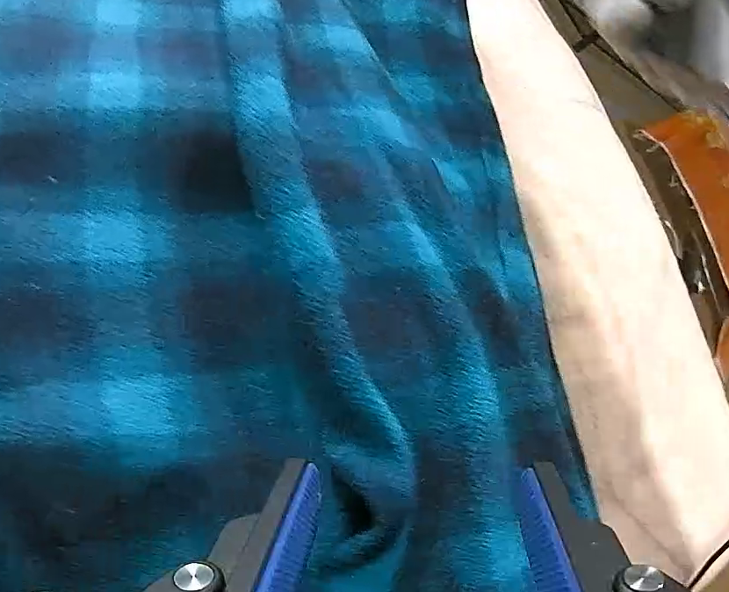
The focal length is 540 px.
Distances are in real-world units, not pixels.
Operator: Measure the point at (x=521, y=577) to the point at (x=29, y=14), straight line.
Robot: 268 millimetres.
Operator: Measure the point at (x=143, y=416) to the point at (x=602, y=373), straight line.
Robot: 246 millimetres.
Operator: Measure the point at (x=84, y=190) to the point at (x=659, y=504), straight line.
Robot: 329 millimetres.
Operator: i need the depth for the point at (x=346, y=71)
Robot: 223 millimetres.
Operator: In terms of distance to the camera, which is greater: the point at (x=521, y=577) or the point at (x=143, y=416)?
Robot: The point at (x=521, y=577).
Operator: Where along the depth axis is the point at (x=602, y=373), counting from the camera?
Robot: 283 millimetres.
Operator: Of the point at (x=29, y=14) and the point at (x=659, y=504), which sits deeper in the scene?
Robot: The point at (x=659, y=504).
